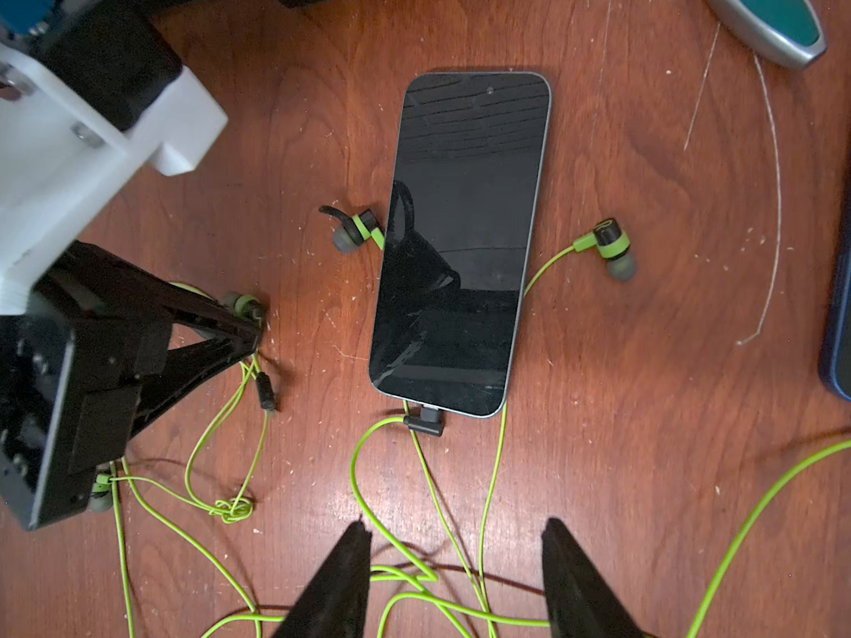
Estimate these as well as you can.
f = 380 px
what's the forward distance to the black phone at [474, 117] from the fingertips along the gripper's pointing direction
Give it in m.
Roughly 0.134 meters ahead of the tips.
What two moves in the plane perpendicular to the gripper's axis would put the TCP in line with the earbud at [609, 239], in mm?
Shift 61 millimeters right and 48 millimeters up.
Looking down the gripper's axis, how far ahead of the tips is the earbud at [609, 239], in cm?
Estimated 9.3 centimeters.
